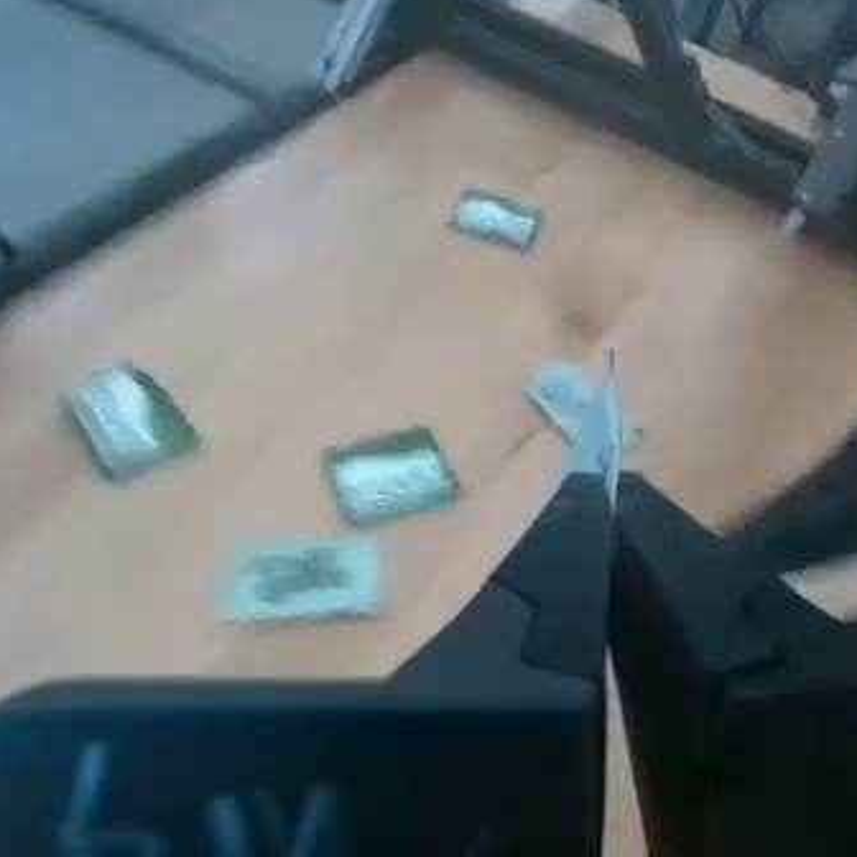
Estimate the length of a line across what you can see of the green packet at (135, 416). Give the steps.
Physical size: about 3.8 cm
Edges: (86, 446), (170, 397)
Size in the image = sqrt((170 - 86)^2 + (446 - 397)^2) = 97 px
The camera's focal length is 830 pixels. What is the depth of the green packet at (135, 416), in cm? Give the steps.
Distance = focal length * physical size / size in the image = 830 * 3.8 / 97 = 32.5 cm
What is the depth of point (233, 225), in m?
0.443
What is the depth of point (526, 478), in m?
0.375
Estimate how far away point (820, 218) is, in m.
0.551
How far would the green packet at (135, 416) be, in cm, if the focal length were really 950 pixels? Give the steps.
Distance = focal length * physical size / size in the image = 950 * 3.8 / 97 = 37.2 cm
